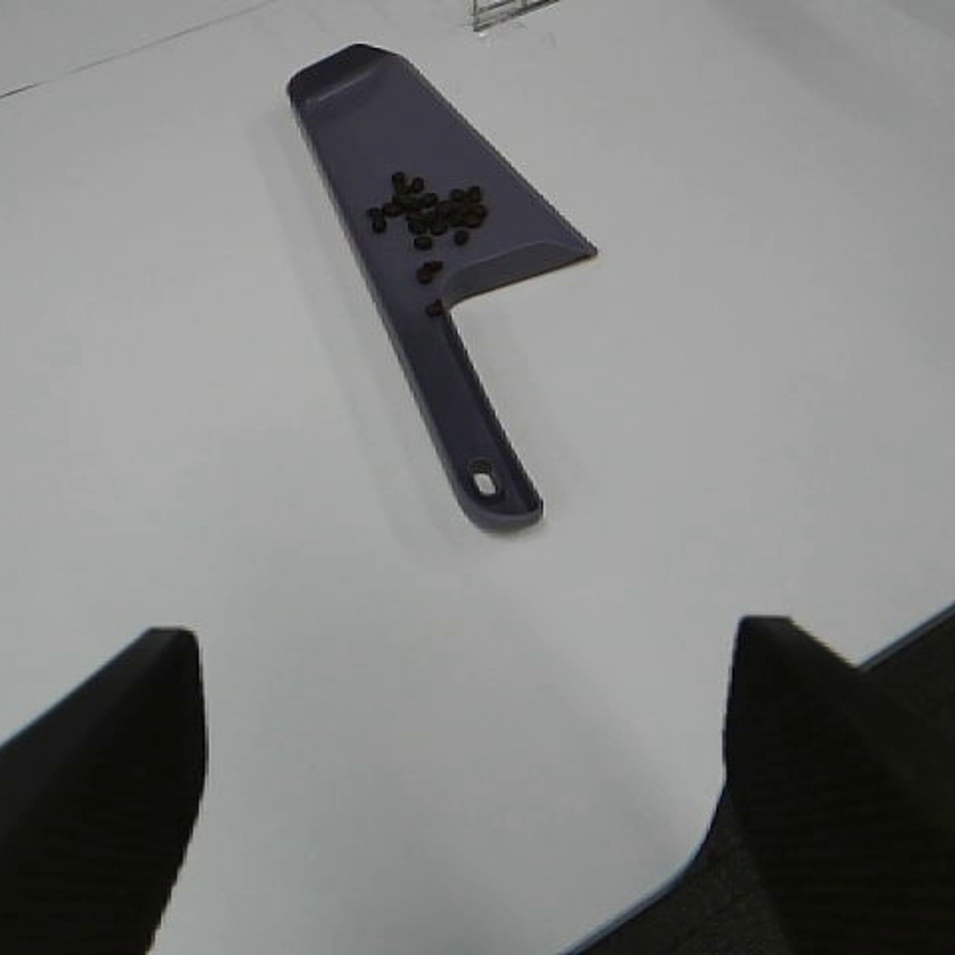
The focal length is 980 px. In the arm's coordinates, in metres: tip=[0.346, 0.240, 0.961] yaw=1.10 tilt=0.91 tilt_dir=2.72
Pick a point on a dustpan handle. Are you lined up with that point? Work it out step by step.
Dustpan handle: pixel (474, 428)
Going straight down, the gripper lands at: (488, 909)
Error right in the picture ≈ -0.004 m
Error up in the picture ≈ 0.189 m
Picture right, in the arm's axes = (cos(yaw), sin(yaw)) = (cos(1.10), sin(1.10)) = (0.454, 0.891)
Picture up, in the arm's axes = (-sin(yaw), cos(yaw)) = (-0.891, 0.454)
Move = error right × picture right + error up × picture up = -0.004 × (0.454, 0.891) + 0.189 × (-0.891, 0.454) = (-0.170, 0.082) m
Target = tip + move = (0.346, 0.240) + (-0.170, 0.082) = (0.176, 0.322) m
Length of the move = √((-0.170)² + 0.082²) = 0.189 m
Lined up (within 0.02 m)? 0.189 ≥ 0.02, so no
